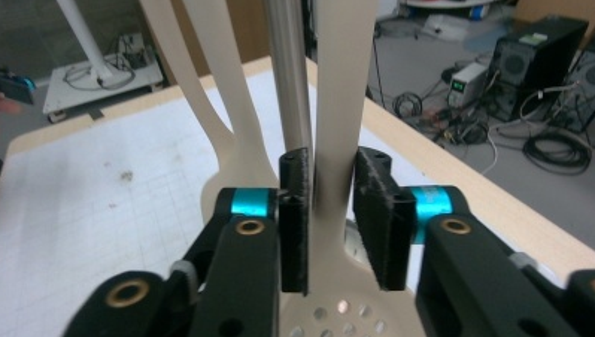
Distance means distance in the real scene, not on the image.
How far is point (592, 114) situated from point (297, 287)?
1.692 m

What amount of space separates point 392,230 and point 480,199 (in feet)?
1.186

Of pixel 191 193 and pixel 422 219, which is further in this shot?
pixel 191 193

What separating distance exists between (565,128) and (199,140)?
155.0 centimetres

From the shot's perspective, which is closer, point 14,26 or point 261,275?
point 261,275

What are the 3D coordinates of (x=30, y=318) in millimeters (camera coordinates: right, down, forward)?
(-257, 144, 313)

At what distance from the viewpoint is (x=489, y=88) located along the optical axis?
1.442 m

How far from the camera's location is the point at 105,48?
2321 mm

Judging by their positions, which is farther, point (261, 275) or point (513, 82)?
point (513, 82)

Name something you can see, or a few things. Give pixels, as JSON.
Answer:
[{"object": "perforated bowl", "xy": [333, 318]}]

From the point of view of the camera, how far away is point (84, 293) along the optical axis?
327mm

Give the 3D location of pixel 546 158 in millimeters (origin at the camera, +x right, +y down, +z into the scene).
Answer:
(984, -38, 1267)

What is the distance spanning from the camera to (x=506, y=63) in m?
1.343

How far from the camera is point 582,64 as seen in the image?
121.9cm

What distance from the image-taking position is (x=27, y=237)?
1.278 ft

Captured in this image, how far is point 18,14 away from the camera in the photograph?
2086 millimetres

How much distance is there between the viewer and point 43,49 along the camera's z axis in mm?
2237

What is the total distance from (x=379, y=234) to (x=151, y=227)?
36.2cm
